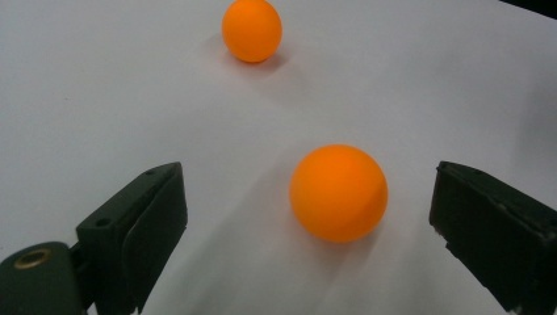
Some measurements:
Input: For my lab report, what is the width of the orange ball at (339, 192), in cm?
Output: 3.7 centimetres.
